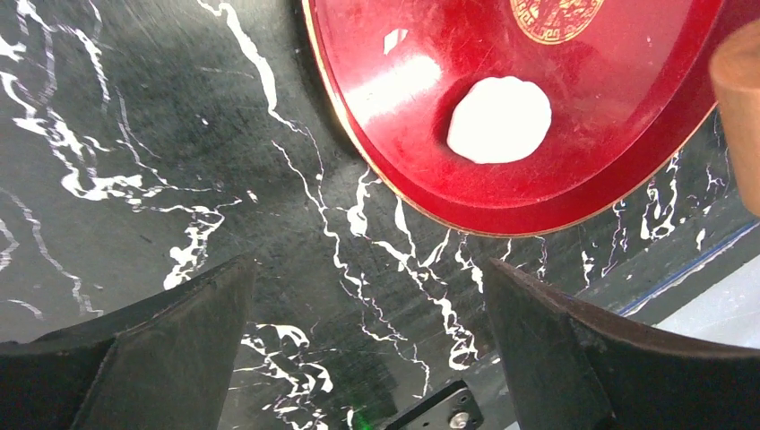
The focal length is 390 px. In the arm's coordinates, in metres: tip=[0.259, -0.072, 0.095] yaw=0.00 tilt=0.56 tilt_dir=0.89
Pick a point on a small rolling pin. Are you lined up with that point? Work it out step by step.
Small rolling pin: at (735, 63)
Where the gripper would land: (314, 189)
Gap right in the picture ≈ 0.115 m
Gap up in the picture ≈ 0.073 m
Picture right, in the arm's axes = (cos(yaw), sin(yaw)) = (cos(0.00), sin(0.00)) = (1.000, 0.000)
Picture up, in the arm's axes = (-sin(yaw), cos(yaw)) = (0.000, 1.000)
Move = gap right × picture right + gap up × picture up = 0.115 × (1.000, 0.000) + 0.073 × (0.000, 1.000) = (0.115, 0.073) m
Target = tip + move = (0.259, -0.072) + (0.115, 0.073) = (0.374, 0.001) m
Distance to move = √(0.115² + 0.073²) = 0.136 m
Lined up (within 0.02 m)? 0.136 ≥ 0.02, so no
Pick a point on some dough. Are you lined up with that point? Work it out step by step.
Dough: at (502, 112)
Where the gripper would land: (314, 189)
Gap right in the picture ≈ 0.103 m
Gap up in the picture ≈ 0.041 m
Picture right, in the arm's axes = (cos(yaw), sin(yaw)) = (cos(0.00), sin(0.00)) = (1.000, 0.000)
Picture up, in the arm's axes = (-sin(yaw), cos(yaw)) = (0.000, 1.000)
Move = gap right × picture right + gap up × picture up = 0.103 × (1.000, 0.000) + 0.041 × (0.000, 1.000) = (0.103, 0.041) m
Target = tip + move = (0.259, -0.072) + (0.103, 0.041) = (0.362, -0.031) m
Distance to move = √(0.103² + 0.041²) = 0.111 m
Lined up (within 0.02 m)? 0.111 ≥ 0.02, so no
